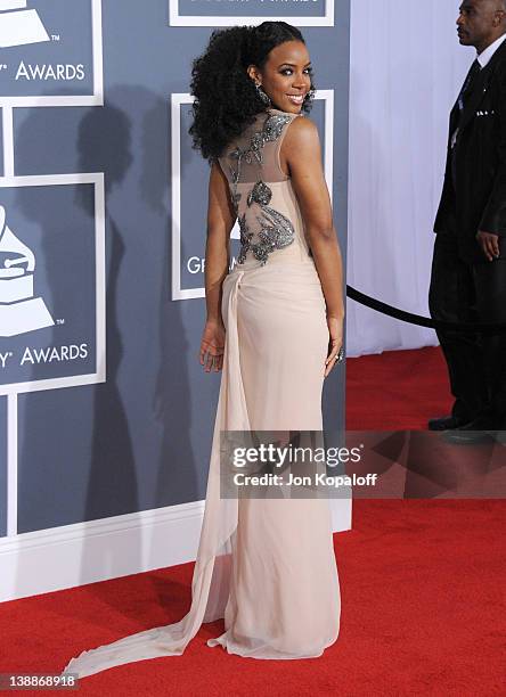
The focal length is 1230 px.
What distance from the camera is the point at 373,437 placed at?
230 inches

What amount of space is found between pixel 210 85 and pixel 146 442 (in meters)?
1.33

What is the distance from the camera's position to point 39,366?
3787 mm

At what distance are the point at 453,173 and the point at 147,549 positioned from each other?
2.54 meters

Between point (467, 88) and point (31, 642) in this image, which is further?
point (467, 88)

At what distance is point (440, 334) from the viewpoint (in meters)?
5.75

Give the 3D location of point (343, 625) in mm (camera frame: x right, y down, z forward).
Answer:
(266, 814, 3605)

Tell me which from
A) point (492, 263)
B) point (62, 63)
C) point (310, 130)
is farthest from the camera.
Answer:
point (492, 263)

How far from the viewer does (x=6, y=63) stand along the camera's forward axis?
359 cm

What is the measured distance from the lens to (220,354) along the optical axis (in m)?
3.47

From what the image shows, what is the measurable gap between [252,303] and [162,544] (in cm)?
123

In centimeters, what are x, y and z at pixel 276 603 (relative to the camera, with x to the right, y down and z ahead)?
(6, 70, 336)

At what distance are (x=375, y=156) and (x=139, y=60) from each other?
4.10m

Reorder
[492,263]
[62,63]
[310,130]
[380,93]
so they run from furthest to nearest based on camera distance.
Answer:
[380,93] > [492,263] > [62,63] > [310,130]

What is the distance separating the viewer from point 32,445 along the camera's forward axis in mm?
3824

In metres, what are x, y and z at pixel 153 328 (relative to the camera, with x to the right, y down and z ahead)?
(-0.33, -0.07, 4.01)

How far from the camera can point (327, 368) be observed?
11.0 ft

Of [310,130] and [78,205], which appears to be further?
[78,205]

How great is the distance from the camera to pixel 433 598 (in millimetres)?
3857

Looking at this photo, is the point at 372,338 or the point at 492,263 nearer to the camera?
the point at 492,263

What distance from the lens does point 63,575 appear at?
393 centimetres

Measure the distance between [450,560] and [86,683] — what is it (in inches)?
59.4

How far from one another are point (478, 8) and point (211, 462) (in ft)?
10.2
